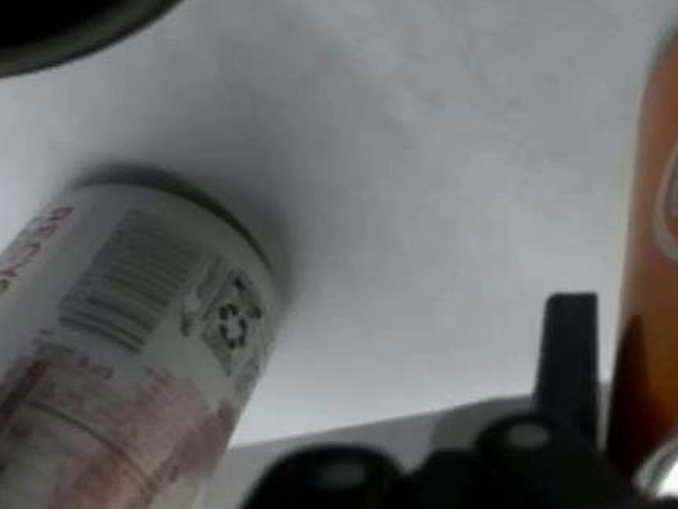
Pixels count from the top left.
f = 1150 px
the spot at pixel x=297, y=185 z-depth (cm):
24.8
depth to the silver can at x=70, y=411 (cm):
20.5
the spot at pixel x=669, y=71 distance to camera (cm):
19.3
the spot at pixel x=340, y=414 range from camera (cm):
28.6
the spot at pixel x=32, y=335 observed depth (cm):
21.5
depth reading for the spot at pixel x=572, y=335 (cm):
14.4
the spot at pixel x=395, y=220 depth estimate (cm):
24.7
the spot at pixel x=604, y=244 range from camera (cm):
23.6
